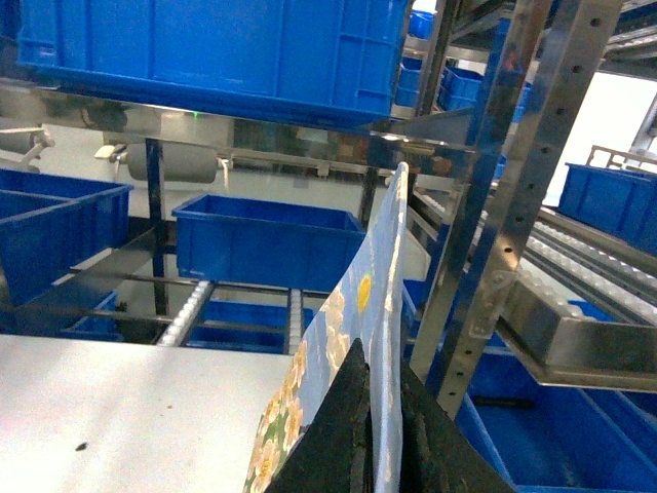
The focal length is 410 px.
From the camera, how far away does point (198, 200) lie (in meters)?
1.15

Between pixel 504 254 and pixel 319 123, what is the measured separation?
0.33 metres

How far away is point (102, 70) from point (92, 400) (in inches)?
15.46

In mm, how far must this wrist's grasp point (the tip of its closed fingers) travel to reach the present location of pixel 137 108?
449

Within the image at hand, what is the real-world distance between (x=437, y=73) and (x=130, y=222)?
982 mm

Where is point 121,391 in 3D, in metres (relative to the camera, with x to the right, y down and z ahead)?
(-0.279, 0.177, 0.532)

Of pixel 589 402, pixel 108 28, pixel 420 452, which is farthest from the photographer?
pixel 589 402

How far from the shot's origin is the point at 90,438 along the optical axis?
1.532ft

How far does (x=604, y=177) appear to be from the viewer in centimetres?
119.4

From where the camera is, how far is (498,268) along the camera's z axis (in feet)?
2.01

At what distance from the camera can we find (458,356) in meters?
0.69

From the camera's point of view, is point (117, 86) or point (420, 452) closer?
point (420, 452)

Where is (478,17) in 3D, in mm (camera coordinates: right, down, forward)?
(328, -548, 942)

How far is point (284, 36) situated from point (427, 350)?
0.48 m

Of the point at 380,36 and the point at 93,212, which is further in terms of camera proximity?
the point at 93,212

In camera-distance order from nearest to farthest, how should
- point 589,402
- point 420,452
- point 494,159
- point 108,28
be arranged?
point 420,452 → point 108,28 → point 494,159 → point 589,402

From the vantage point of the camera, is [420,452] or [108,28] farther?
[108,28]

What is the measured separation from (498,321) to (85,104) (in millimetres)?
647

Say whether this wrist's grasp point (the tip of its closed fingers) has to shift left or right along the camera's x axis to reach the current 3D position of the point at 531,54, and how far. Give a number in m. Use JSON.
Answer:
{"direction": "right", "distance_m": 0.211}

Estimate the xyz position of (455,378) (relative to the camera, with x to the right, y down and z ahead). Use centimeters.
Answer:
(20.5, 21.3, 70.9)

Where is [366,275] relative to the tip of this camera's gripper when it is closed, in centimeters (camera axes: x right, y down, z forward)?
(0.0, -1.7, 2.2)

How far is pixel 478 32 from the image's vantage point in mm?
1068

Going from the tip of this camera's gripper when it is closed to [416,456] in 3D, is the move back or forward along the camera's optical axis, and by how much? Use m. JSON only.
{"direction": "back", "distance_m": 0.035}

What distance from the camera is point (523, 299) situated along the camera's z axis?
2.017 ft

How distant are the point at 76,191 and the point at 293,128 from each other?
3.310 ft

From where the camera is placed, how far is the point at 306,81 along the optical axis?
453 mm

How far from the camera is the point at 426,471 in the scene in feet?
0.21
